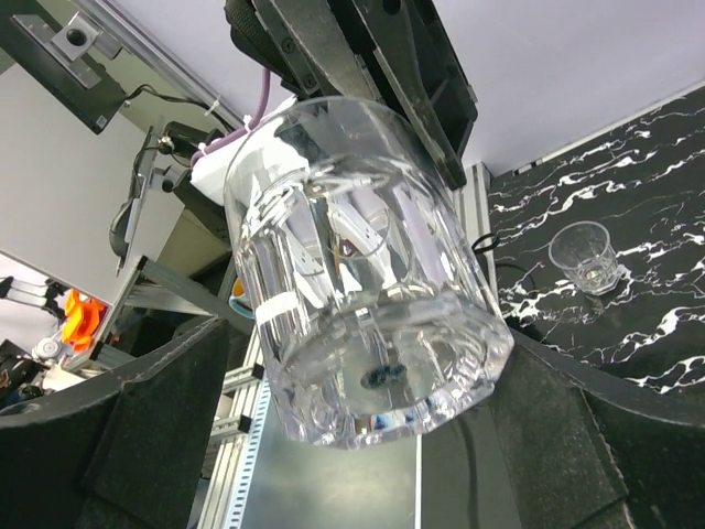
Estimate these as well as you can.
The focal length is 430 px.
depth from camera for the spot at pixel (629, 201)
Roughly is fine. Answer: roughly 54 cm
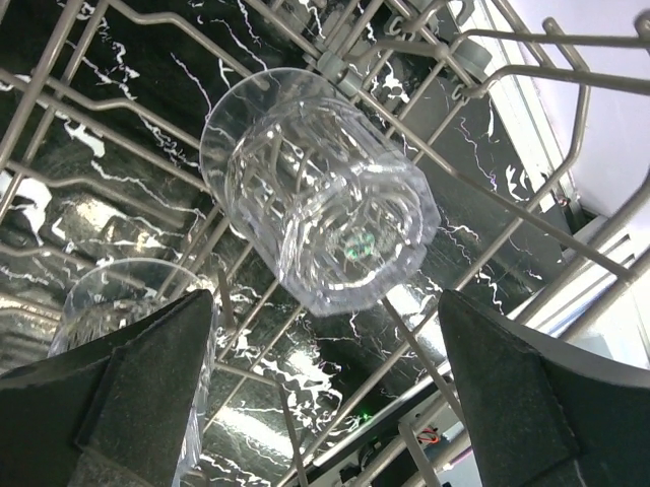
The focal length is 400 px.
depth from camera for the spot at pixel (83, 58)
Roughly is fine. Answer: roughly 20 cm
